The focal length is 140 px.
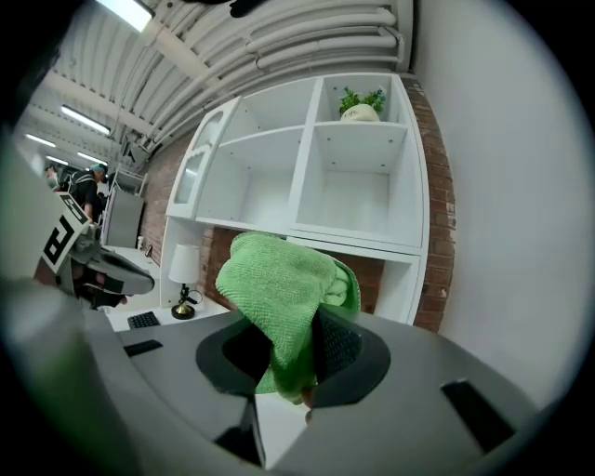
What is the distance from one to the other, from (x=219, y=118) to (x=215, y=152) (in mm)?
238

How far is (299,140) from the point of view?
1.365 feet

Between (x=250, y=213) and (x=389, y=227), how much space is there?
23.82 inches

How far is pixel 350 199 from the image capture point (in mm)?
519

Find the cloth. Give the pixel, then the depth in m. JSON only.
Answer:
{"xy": [284, 302], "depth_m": 0.083}

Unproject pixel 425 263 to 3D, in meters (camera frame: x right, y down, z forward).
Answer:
(0.252, 0.056, 0.220)

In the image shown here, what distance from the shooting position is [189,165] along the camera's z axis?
55.0cm

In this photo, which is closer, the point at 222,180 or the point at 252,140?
the point at 252,140

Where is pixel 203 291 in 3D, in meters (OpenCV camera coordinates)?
(-0.654, 0.385, 0.818)

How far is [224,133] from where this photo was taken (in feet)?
1.637

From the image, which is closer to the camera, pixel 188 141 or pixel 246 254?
pixel 246 254

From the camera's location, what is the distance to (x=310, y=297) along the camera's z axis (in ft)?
0.309

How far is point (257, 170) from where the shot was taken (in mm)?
664

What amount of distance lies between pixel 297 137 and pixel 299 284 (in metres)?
0.467

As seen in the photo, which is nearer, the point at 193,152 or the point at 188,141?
the point at 193,152

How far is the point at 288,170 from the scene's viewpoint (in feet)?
2.062

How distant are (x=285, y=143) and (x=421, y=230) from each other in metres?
0.477

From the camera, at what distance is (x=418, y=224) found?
0.234m
